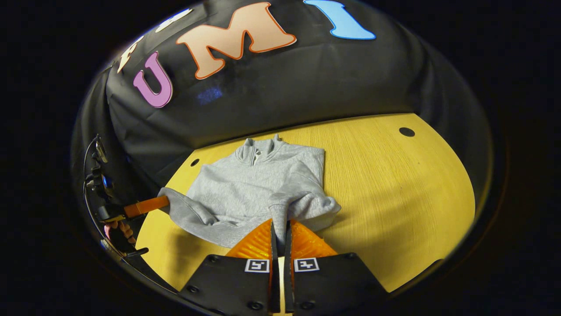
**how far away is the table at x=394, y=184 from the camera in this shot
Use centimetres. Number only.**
21.2

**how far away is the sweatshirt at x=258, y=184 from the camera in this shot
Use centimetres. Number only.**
32.0

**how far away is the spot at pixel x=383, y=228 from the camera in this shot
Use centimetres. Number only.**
16.1

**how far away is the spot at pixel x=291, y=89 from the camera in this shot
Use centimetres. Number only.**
41.6

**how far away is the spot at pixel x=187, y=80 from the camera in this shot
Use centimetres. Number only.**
36.8

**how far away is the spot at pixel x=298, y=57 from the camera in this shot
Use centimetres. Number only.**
33.3

